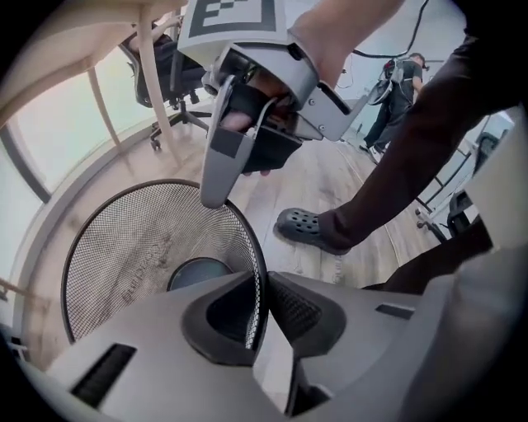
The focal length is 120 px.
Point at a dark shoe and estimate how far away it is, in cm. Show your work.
Position in the image: (309, 230)
Opposite edges: (309, 244), (318, 217)
Size in the image = √((318 − 309)² + (244 − 217)²) = 28 px
Physical size ≈ 9.2 cm
Depth = focal length × physical size ÷ size in the image = 120 × 9.2 ÷ 28 = 39.4 cm
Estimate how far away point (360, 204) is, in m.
0.25
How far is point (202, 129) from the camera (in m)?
0.88
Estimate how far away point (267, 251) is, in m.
0.38
